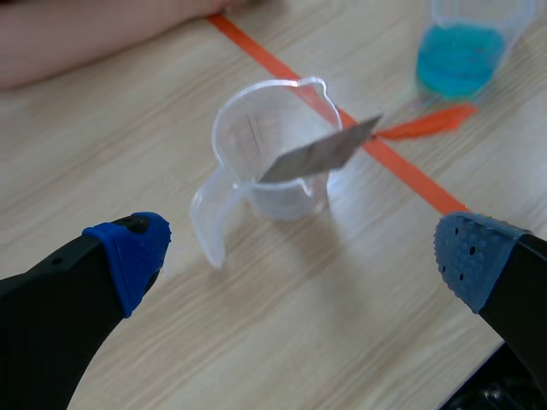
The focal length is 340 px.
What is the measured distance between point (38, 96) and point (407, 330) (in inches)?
19.53

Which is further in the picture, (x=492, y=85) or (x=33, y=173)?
(x=33, y=173)

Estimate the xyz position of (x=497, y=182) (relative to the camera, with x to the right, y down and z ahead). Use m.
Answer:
(0.196, -0.026, 0.294)

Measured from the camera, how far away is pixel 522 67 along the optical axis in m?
0.347

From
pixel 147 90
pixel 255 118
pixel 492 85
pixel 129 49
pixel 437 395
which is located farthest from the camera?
pixel 129 49

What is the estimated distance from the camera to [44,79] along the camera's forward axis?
1.428ft

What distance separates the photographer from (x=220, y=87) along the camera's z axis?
0.389 meters

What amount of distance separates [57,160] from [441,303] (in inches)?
16.08

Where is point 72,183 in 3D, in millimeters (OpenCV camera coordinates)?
(-216, -30, 354)

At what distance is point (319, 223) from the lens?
298mm

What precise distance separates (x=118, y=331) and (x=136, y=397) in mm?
54

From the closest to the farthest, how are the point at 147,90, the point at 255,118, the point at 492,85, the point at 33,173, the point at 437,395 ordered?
1. the point at 437,395
2. the point at 255,118
3. the point at 492,85
4. the point at 33,173
5. the point at 147,90

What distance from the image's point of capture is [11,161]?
37.9 cm

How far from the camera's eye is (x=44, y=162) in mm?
372

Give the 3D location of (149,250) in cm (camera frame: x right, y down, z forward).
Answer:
(-3.6, 1.1, 9.6)

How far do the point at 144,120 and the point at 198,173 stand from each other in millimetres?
107

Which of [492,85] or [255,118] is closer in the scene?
[255,118]

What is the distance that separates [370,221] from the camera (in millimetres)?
293

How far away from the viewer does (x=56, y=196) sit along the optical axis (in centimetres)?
34.9

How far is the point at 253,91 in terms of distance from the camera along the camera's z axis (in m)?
0.258

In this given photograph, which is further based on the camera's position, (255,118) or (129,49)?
(129,49)

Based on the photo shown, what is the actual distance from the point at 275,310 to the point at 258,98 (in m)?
0.169

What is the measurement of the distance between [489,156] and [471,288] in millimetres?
266
